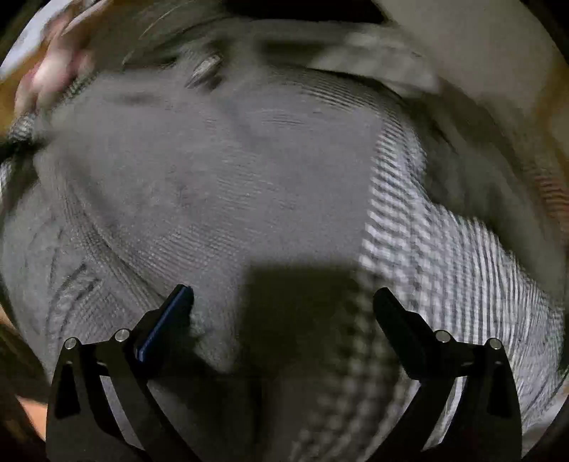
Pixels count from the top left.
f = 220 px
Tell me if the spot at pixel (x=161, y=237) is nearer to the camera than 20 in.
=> Yes
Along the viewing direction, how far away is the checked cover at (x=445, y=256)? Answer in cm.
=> Roughly 20.9 cm.
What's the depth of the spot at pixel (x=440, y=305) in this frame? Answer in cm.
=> It's 18.0 cm away.
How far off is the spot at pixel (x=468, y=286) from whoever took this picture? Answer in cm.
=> It's about 19.2 cm away.
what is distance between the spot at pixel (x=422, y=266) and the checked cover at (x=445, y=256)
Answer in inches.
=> About 1.7 in apart.
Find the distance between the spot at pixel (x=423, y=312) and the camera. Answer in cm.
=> About 17.6 cm.
